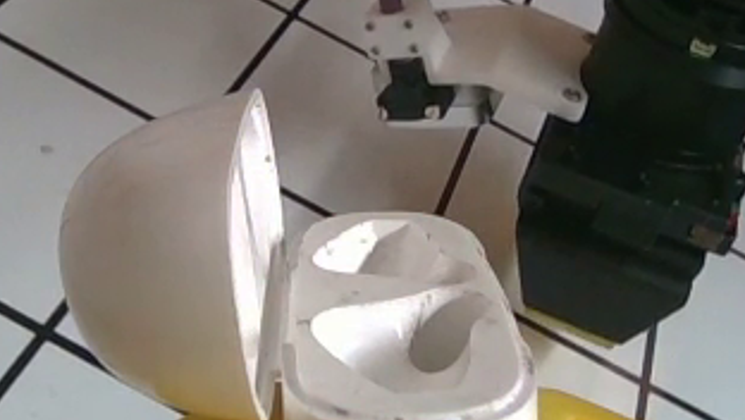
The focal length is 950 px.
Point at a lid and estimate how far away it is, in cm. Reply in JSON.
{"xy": [175, 270], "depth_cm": 6.9}
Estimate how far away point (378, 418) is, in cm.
6.7
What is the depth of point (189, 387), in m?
0.072
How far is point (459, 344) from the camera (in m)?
0.083
